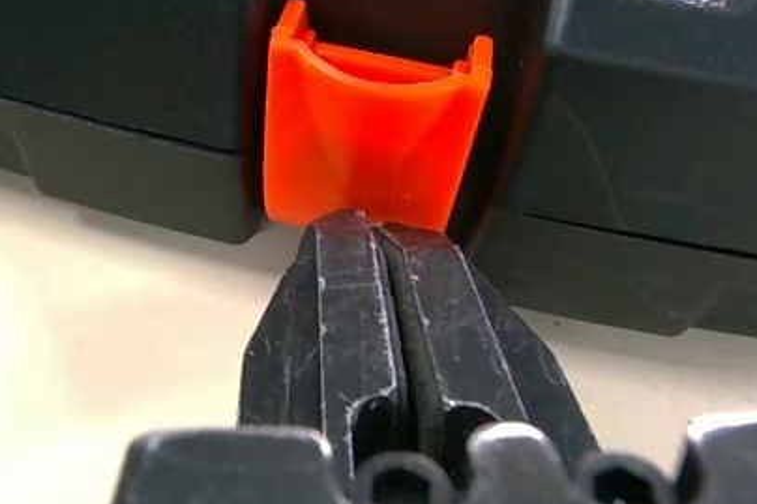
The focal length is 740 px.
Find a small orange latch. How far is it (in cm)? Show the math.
Position in the image: (373, 137)
Edges: (265, 105), (472, 147)
Size in pixels = sqrt((472 - 265)^2 + (147 - 105)^2) = 211 px
Physical size: about 2.8 cm
Depth = focal length * physical size / size in pixels = 740 * 2.8 / 211 = 9.8 cm
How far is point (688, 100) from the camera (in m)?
0.087
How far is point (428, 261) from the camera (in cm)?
8.5
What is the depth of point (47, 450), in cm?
10.6
